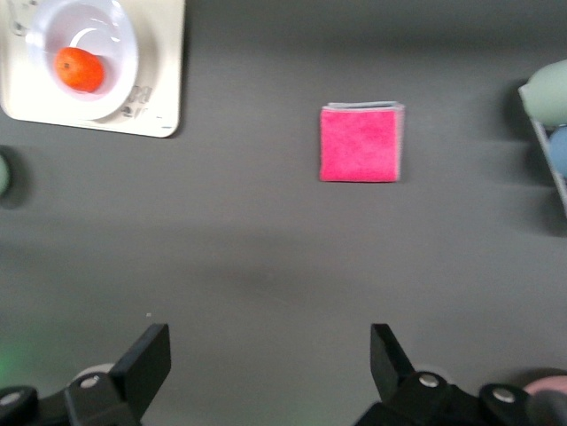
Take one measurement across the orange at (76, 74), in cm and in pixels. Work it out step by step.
True size ≈ 6.7 cm
Opposite edges: (70, 87), (87, 52)
Size in the image = √((87 - 70)² + (87 - 52)²) = 39 px
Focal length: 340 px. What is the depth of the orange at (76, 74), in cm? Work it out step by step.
Distance = focal length · true size / size in the image = 340 · 6.7 / 39 = 58.4 cm
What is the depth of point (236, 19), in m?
0.55
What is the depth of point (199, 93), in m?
0.59
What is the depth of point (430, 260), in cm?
55.5
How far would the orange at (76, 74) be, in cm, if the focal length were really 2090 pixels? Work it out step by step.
Distance = focal length · true size / size in the image = 2090 · 6.7 / 39 = 359.1 cm
